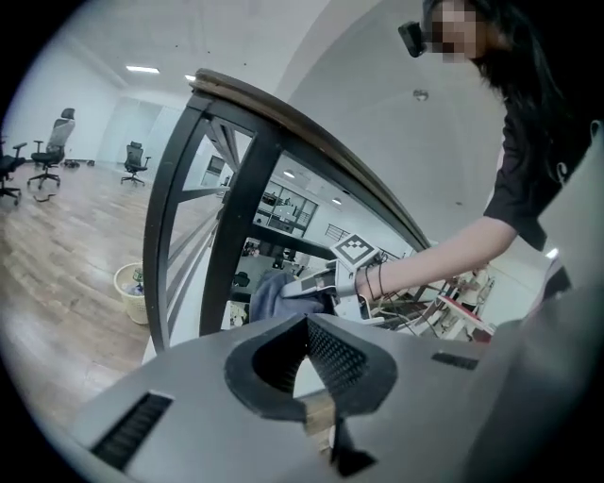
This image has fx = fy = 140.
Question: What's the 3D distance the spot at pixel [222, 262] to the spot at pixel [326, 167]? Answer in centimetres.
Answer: About 31.6 centimetres.

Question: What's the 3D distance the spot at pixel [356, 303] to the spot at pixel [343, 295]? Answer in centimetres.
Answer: About 2.5 centimetres.

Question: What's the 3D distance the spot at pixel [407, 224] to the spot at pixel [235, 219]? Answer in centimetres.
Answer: About 63.0 centimetres.

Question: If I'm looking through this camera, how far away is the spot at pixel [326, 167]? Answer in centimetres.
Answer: I'd estimate 30.8 centimetres.

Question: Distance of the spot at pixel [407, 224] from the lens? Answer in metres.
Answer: Maybe 0.529 metres.

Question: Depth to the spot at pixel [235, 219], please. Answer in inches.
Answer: I'd estimate 10.3 inches.

